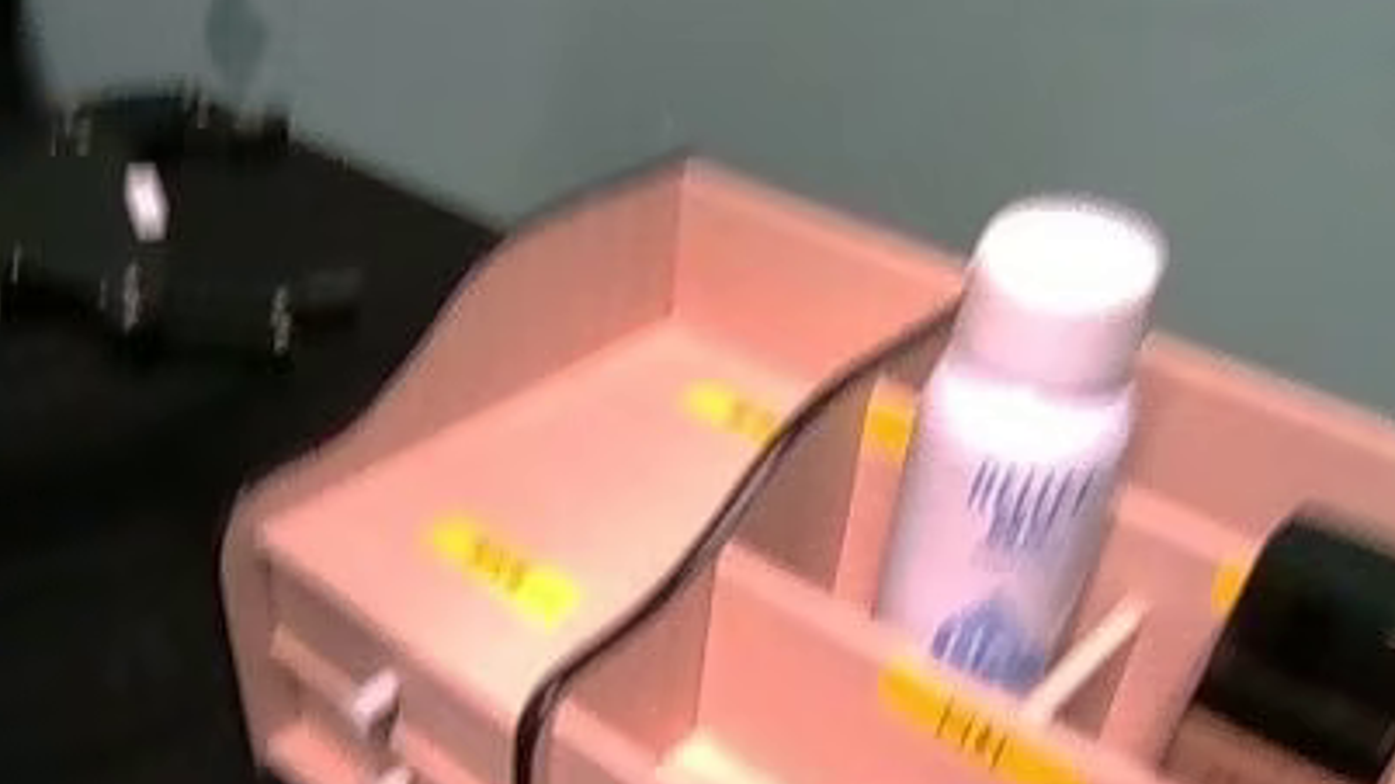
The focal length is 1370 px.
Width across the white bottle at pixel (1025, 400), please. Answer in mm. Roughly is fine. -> 40
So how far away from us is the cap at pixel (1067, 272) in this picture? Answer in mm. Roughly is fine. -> 261
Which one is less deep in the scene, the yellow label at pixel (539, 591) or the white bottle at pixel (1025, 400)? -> white bottle
